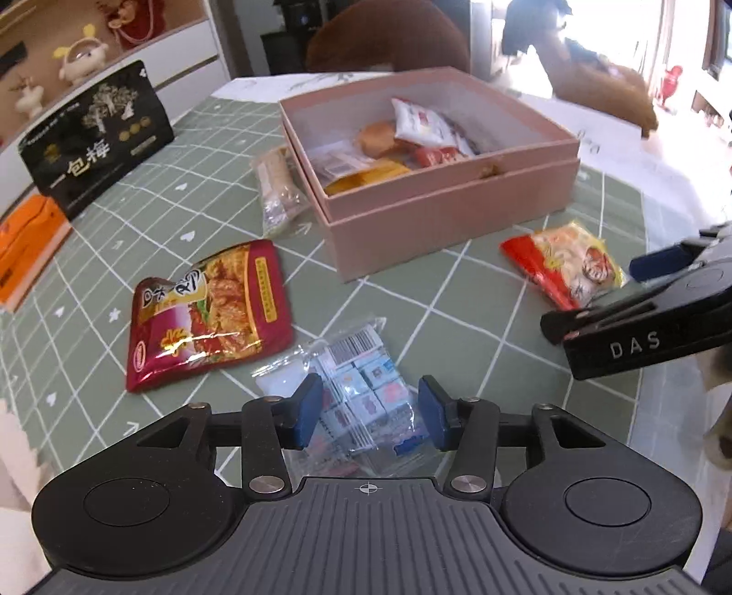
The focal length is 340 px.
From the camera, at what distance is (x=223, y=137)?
1.300 ft

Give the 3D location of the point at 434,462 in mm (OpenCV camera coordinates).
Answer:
(32, 75, 145)

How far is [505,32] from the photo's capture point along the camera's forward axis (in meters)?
1.34

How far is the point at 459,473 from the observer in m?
0.06

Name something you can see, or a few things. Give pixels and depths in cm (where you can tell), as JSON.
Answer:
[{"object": "black printed box", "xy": [96, 142], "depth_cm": 34.5}, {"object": "clear wrapped snack", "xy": [276, 187]}, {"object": "open pink box", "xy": [447, 216], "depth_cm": 20.6}, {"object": "bench", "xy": [457, 294], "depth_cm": 20.8}, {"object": "dark red flat pouch", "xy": [208, 312], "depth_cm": 20.5}, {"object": "orange box", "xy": [27, 246]}]

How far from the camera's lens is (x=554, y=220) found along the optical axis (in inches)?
9.41

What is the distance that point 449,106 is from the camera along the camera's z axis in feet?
1.11

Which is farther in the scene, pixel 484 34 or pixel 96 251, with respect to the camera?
pixel 484 34

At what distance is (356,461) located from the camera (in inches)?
5.53

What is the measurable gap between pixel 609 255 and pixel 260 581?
281 mm

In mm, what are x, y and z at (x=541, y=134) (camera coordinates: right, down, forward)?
(145, -139, 232)

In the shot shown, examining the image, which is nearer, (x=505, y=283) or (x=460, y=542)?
(x=460, y=542)

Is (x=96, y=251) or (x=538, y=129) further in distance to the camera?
(x=96, y=251)

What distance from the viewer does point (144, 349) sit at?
0.20 m

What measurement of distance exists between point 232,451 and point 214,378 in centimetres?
4.8

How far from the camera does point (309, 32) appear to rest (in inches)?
65.84

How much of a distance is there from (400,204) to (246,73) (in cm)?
325.5

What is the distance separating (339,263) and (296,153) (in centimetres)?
9.8
